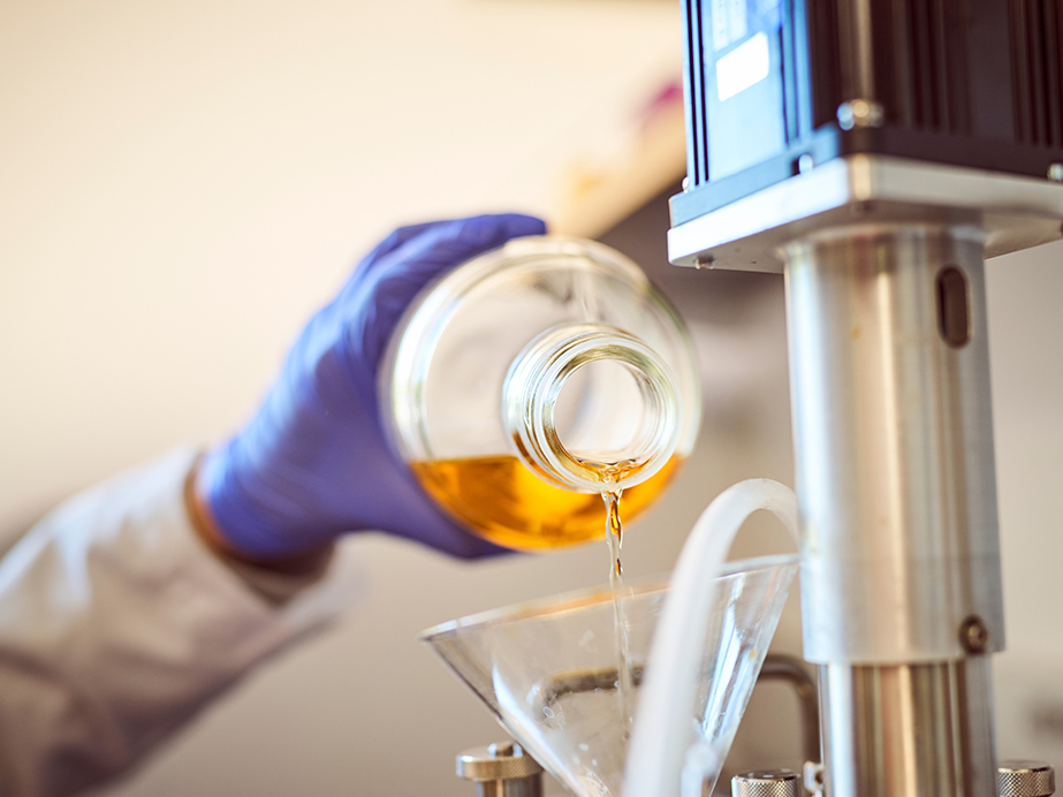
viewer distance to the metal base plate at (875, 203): 326mm.
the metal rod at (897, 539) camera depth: 337mm.
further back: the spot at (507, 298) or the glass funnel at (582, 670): The spot at (507, 298).
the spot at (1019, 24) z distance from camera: 345mm.
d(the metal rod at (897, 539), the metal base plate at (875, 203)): 74mm.
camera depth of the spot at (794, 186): 332mm.
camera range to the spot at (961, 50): 334mm.
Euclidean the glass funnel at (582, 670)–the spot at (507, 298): 167mm.
